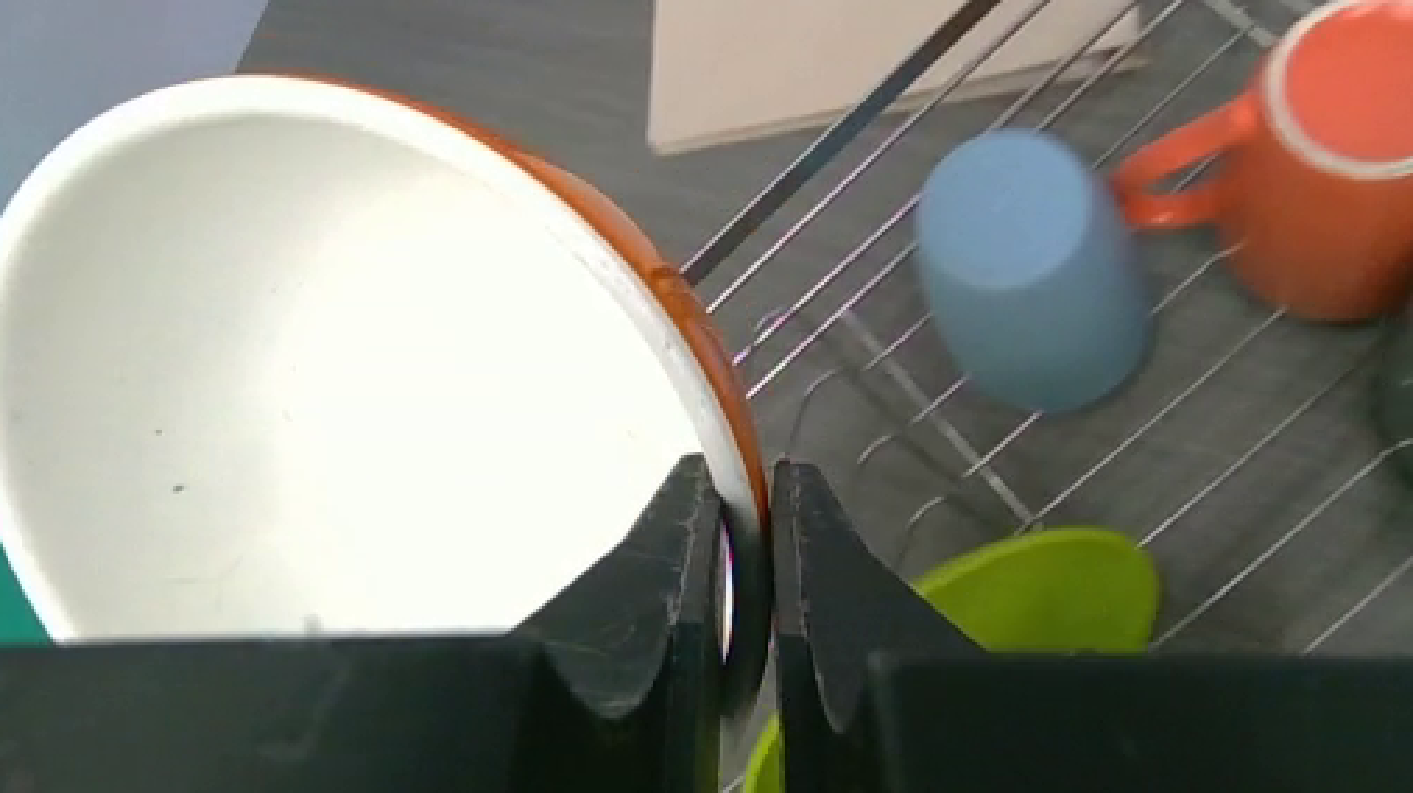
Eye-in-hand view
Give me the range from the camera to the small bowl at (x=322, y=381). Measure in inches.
About 6.5 in.
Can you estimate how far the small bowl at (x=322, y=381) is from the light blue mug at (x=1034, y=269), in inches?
It comes to 8.3 in.
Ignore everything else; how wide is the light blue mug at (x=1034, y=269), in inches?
Close to 2.6 in.
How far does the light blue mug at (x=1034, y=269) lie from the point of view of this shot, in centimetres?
Around 31.6 cm.
